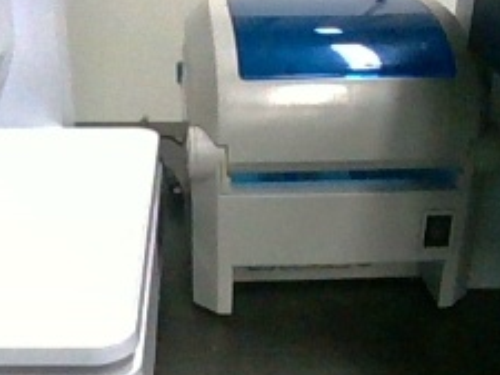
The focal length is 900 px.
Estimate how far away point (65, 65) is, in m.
0.691
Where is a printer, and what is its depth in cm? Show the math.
Location: (332, 136)
Endpoints: (186, 155), (497, 143)
Apparent size = √((497 - 186)² + (155 - 143)²) = 311 px
Physical size ≈ 17.6 cm
Depth = focal length · physical size / apparent size = 900 · 17.6 / 311 = 50.9 cm
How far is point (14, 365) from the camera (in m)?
0.372
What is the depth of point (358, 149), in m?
0.506
